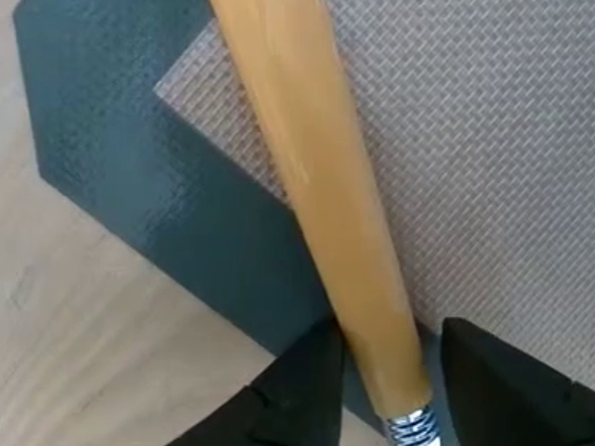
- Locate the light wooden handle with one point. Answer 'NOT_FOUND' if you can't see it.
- (319, 193)
